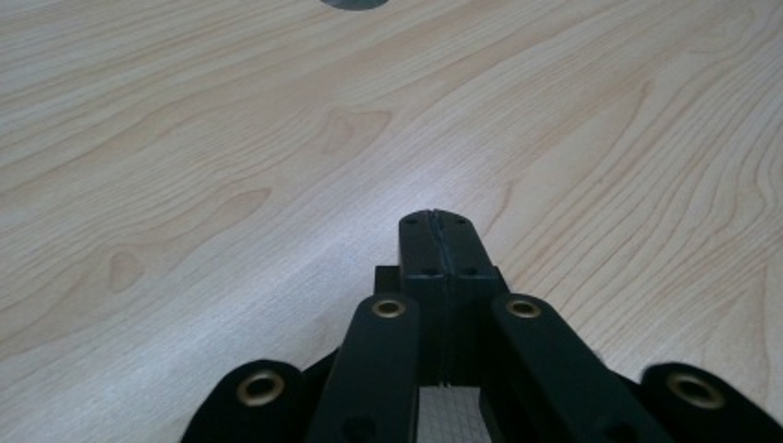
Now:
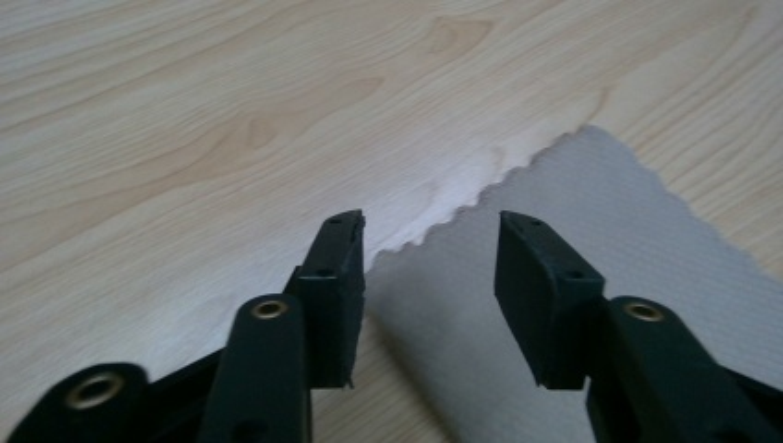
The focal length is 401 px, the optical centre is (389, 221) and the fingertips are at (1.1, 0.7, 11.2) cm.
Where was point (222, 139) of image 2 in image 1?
[77, 283]
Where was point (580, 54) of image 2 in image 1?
[484, 143]
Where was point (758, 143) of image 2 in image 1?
[658, 234]
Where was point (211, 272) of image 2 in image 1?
out of view
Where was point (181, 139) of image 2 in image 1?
[25, 288]
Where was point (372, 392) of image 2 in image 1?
out of view
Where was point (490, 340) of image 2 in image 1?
out of view
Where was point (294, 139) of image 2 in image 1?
[164, 276]
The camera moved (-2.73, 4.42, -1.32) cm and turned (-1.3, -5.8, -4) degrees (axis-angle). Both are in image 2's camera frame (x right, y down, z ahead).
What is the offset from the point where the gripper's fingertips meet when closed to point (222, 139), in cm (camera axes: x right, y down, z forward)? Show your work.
In image 1: (77, 283)
Lens distortion: small
With the camera's turn undone = (77, 283) rotated by (1.3, 5.8, 4) degrees = (135, 251)
Shift in y = 251 − 139 = 112 px
Pixels from centre = 251 − 221 = 30 px
Depth = (focal length × move down − pixels from centre × move ahead) ÷ shift = (401 × 4.42 − 30 × (-1.32)) ÷ 112 = (1772.42 − (-39.6)) ÷ 112 = 1812.02 ÷ 112 = 16.2 cm
Right of the camera = (x − centre x) × depth ÷ focal length = (222 − 389) × 16.2 ÷ 401 = -6.7 cm
Down from the camera = (y − centre y) × depth ÷ focal length = (139 − 221) × 16.2 ÷ 401 = -3.3 cm
Offset = (right, down, depth) − fingertips = (-6.7, -3.3, 16.2) − (1.1, 0.7, 11.2) = (-7.8, -4.0, 5.0) cm
Would the fingertips close on that exact spot? no
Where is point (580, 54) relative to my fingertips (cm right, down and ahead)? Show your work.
In image 1: (484, 143)
Lens distortion: small
With the camera's turn undone = (484, 143) rotated by (1.3, 5.8, 4) degrees = (534, 139)
Shift in y = 139 − 54 = 85 px
Pixels from centre = 139 − 221 = -82 px
Depth = (focal length × move down − pixels from centre × move ahead) ÷ shift = (401 × 4.42 − (-82) × (-1.32)) ÷ 85 = (1772.42 − 108.24) ÷ 85 = 1664.18 ÷ 85 = 19.6 cm
Right of the camera = (x − centre x) × depth ÷ focal length = (580 − 389) × 19.6 ÷ 401 = 9.3 cm
Down from the camera = (y − centre y) × depth ÷ focal length = (54 − 221) × 19.6 ÷ 401 = -8.2 cm
Offset = (right, down, depth) − fingertips = (9.3, -8.2, 19.6) − (1.1, 0.7, 11.2) = (8.2, -8.9, 8.4) cm
Would the fingertips close on that exact spot? no
